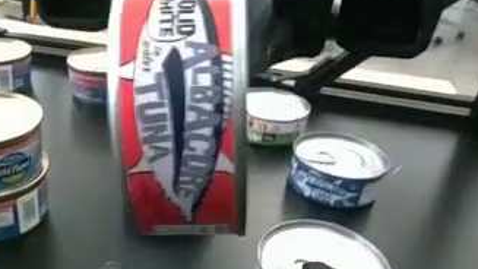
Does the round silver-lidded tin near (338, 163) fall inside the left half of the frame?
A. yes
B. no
B.
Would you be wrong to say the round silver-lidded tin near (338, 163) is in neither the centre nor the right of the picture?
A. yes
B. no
A.
